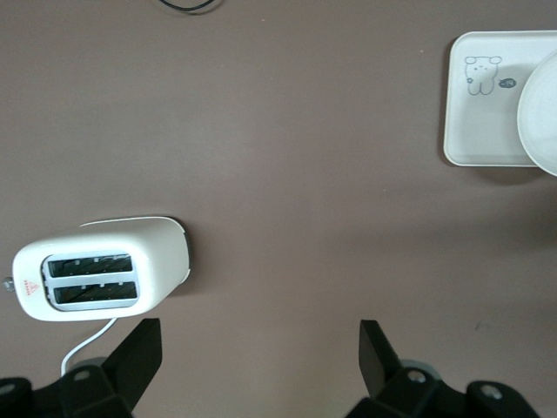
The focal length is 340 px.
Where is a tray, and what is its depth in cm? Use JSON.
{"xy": [492, 64], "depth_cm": 56.7}
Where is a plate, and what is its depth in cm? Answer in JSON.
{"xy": [536, 117], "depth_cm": 57.5}
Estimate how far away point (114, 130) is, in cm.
61.8
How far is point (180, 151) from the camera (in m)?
0.618
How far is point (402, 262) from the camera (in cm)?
62.6
